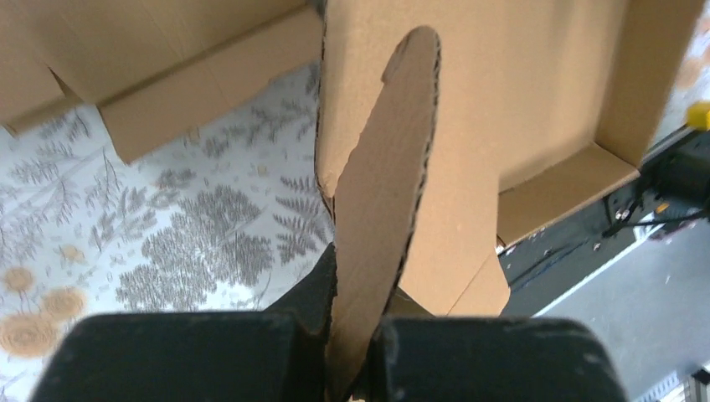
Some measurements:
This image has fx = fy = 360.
depth reading for point (43, 337) (meters) = 0.317
depth reading for point (591, 285) (meters) = 0.509
depth reading for point (148, 194) (meters) = 0.306
depth reading for point (510, 281) (meters) = 0.462
depth reading for point (678, 368) (meters) = 0.655
depth reading for point (690, 309) (meters) = 0.605
point (226, 288) distance from lens (meters) = 0.354
